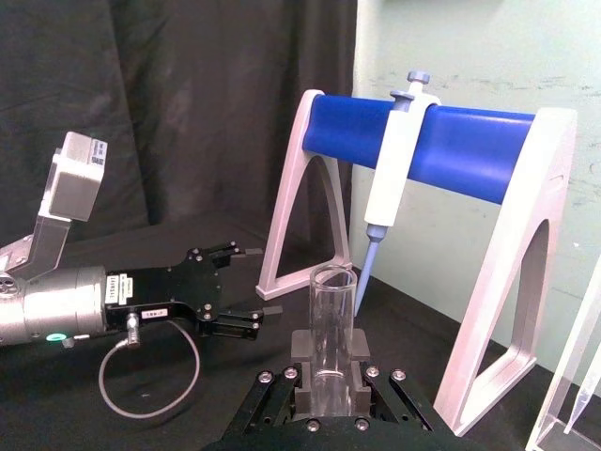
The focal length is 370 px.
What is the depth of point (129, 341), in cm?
29.1
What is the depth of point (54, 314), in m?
0.282
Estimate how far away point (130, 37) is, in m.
0.608
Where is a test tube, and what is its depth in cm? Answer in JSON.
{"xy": [332, 281], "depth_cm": 14.5}
